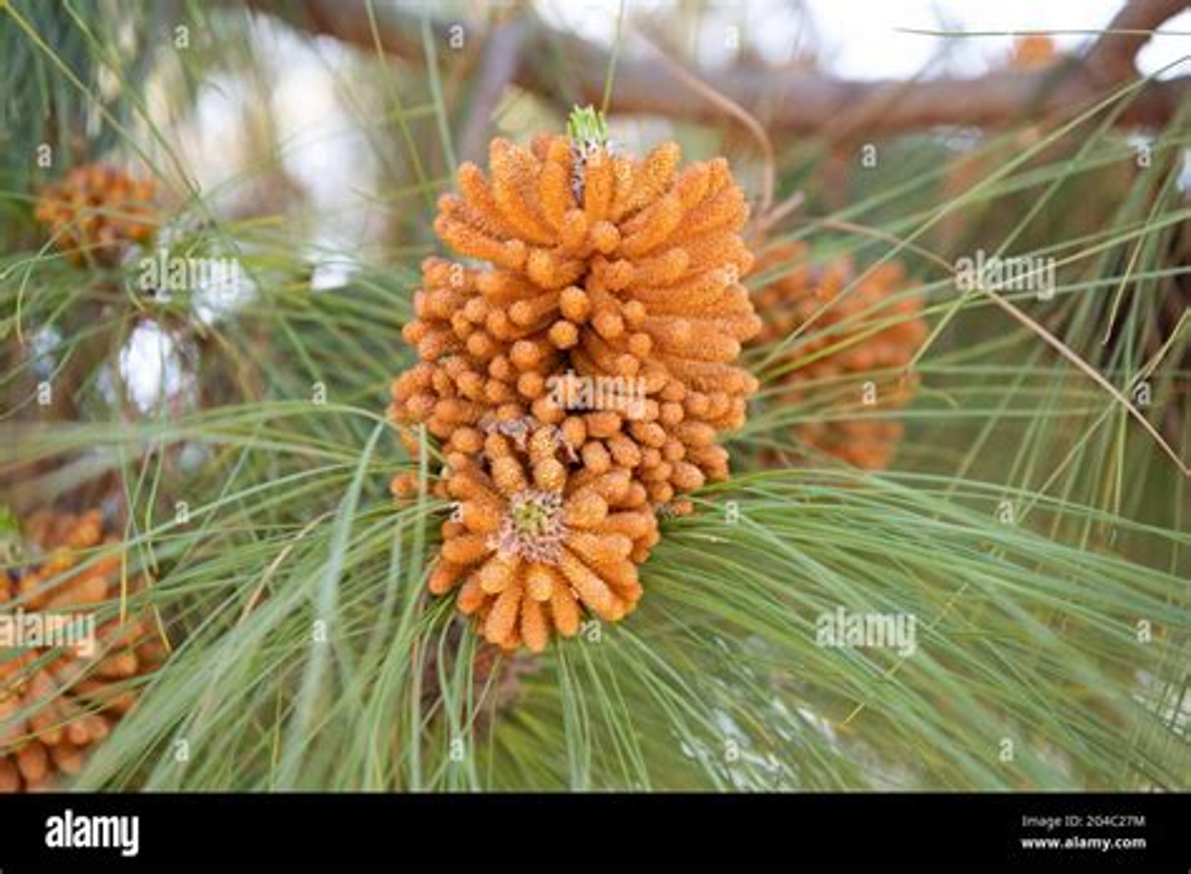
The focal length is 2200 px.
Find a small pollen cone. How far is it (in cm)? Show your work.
Position in the image: (99, 214)
Endpoints: (36, 217), (157, 209)
Span in the image = sqrt((157 - 36)^2 + (217 - 209)^2) = 121 px
True span: about 6.5 cm
Depth = focal length * true span / span in the image = 2200 * 6.5 / 121 = 118.2 cm
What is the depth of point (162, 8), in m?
1.20
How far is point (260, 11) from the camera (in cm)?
126.7
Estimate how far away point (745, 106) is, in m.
1.37
